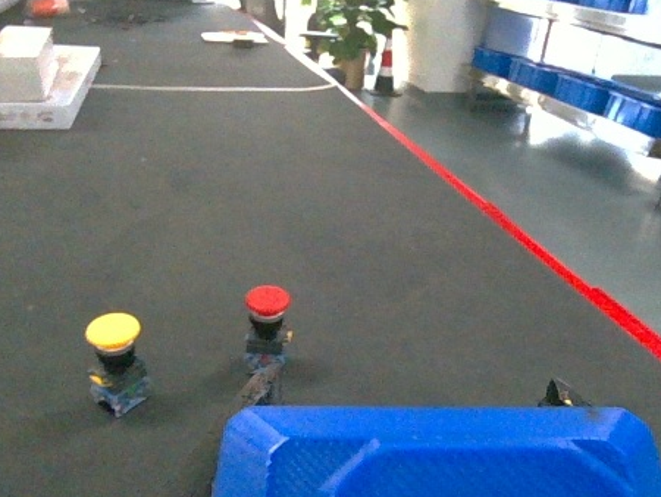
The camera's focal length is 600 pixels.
The surface at [125, 272] and the surface at [100, 68] differ in depth, and the closer of them is the surface at [125, 272].
The surface at [157, 437] and the surface at [379, 183] differ in depth, and the closer of them is the surface at [157, 437].
The surface at [303, 488] and the surface at [319, 368] differ in depth, and the closer of them is the surface at [303, 488].
The straight-line distance between the surface at [319, 368] and the surface at [354, 153] is 63.3 centimetres.
In camera coordinates, the surface at [354, 153] has a depth of 111.7 centimetres.
The distance of the surface at [157, 437] from the surface at [100, 68] is about 131.3 centimetres.
